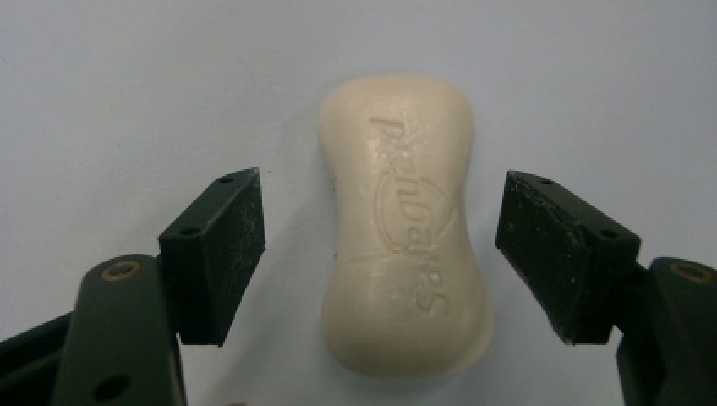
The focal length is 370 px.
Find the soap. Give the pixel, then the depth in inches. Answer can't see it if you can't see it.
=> column 405, row 222, 4 inches
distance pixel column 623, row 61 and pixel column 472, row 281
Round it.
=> 5 inches
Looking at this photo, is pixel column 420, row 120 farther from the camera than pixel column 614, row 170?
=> nope
